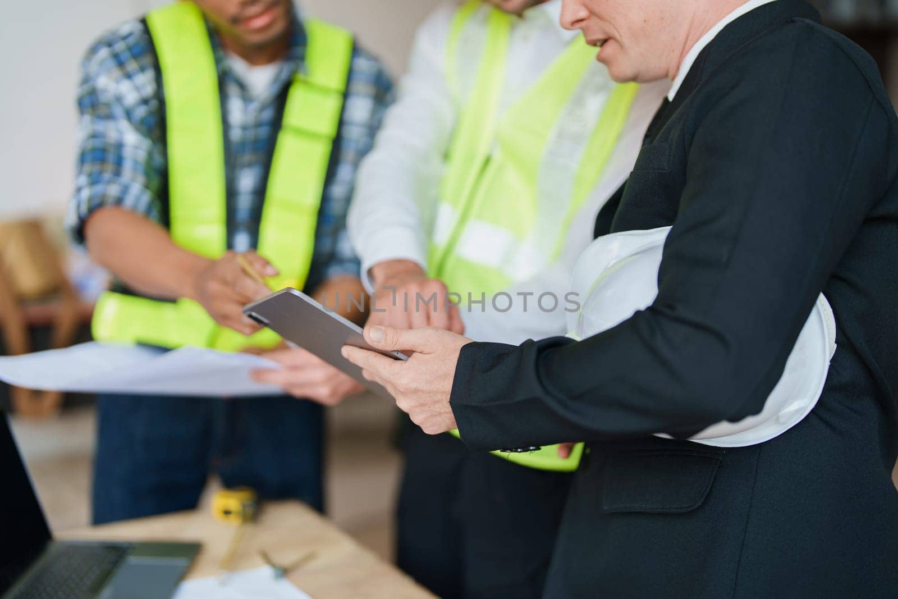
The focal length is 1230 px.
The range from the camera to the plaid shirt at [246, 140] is 1.93m.
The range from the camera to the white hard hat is 1.28m.
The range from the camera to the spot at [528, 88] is 1.71m.
